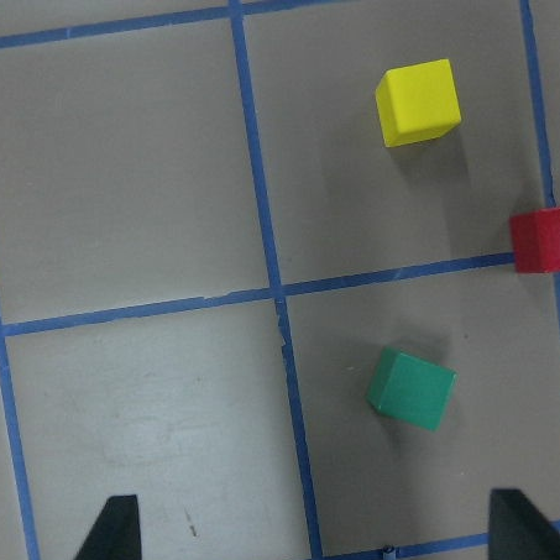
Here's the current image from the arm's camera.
distance from fingertips to the red block at <554, 240>?
1: 67 mm
2: 119 mm
3: 367 mm
4: 209 mm
3: 367 mm
does the gripper need to shift right to line up with the green cube
1: Yes
2: No
1: Yes
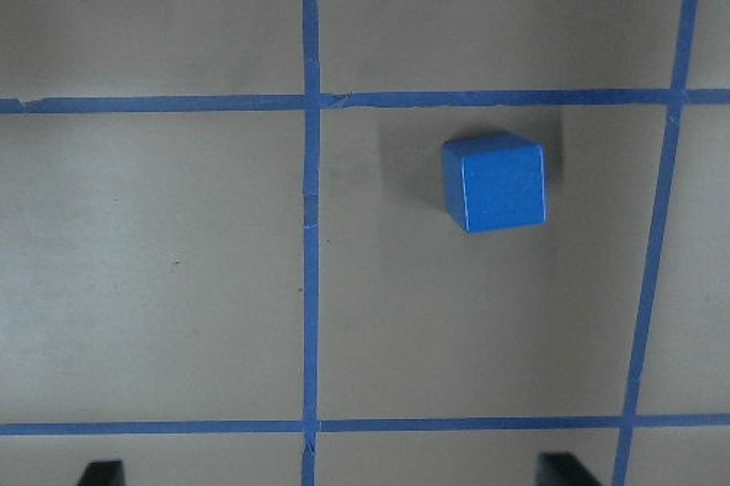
distance from fingertips to the blue block?
1: 191 mm
2: 420 mm
3: 129 mm
4: 283 mm
4: 283 mm
